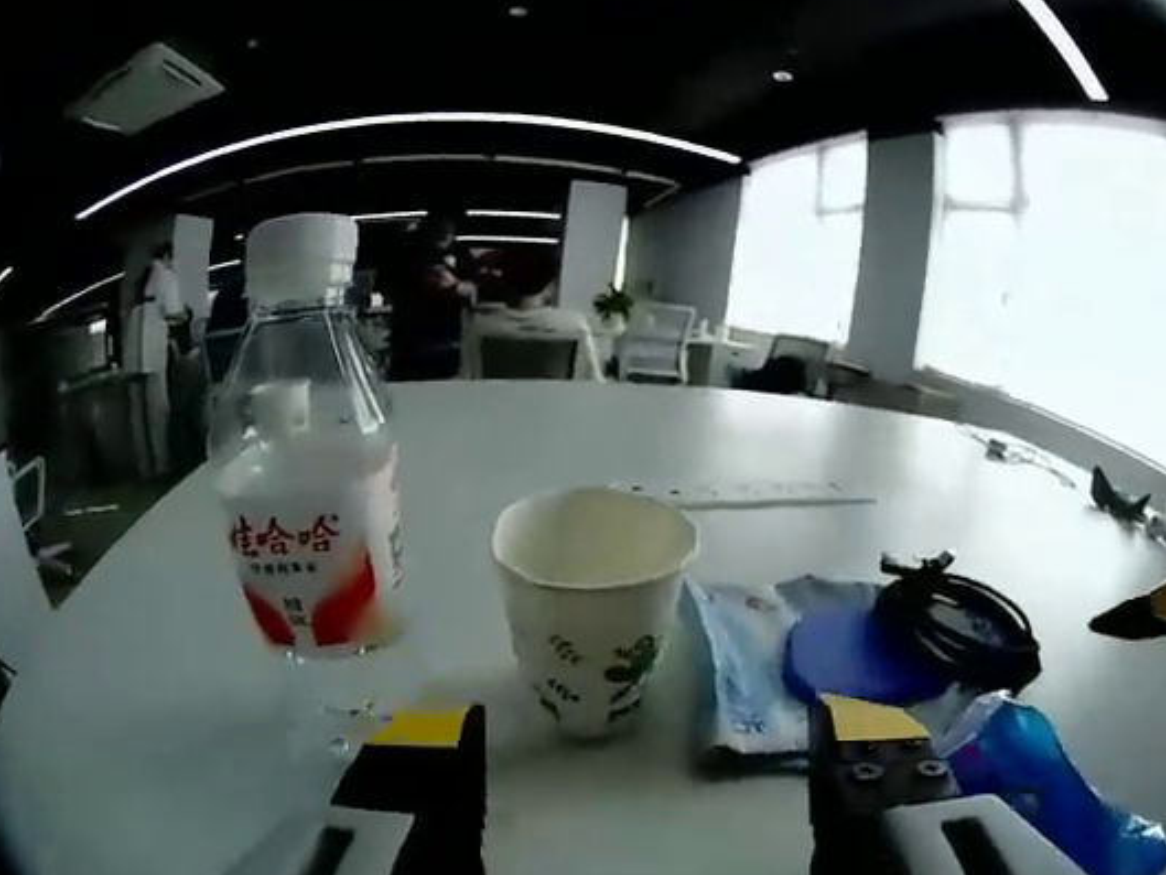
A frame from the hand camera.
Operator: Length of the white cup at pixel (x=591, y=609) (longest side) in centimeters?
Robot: The estimate for the length of the white cup at pixel (x=591, y=609) is 8.7 centimetres.
